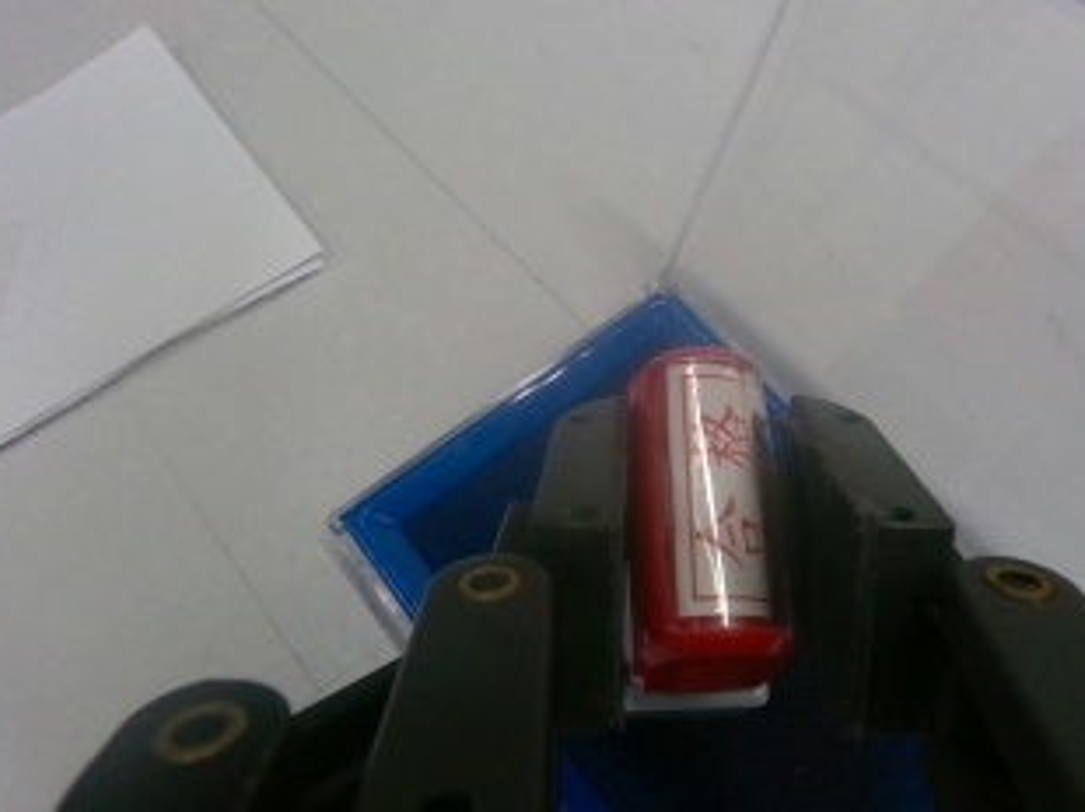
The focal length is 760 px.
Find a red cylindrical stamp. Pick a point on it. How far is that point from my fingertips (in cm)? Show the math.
Where the fingertips would meet: at (699, 463), depth ≈ 11.2 cm
Red cylindrical stamp: at (708, 631), depth ≈ 8.5 cm
Forward = object depth - fingertip depth = 8.5 - 11.2 = -2.7 cm
Right of the fingertips ≈ -0.1 cm
Down from the fingertips ≈ 1.7 cm
Total distance = √(forward² + right² + down²) = √((-2.7)² + (-0.1)² + 1.7²) = 3.2 cm
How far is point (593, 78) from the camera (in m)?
0.218
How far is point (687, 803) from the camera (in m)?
0.124
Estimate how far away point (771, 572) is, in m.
0.089
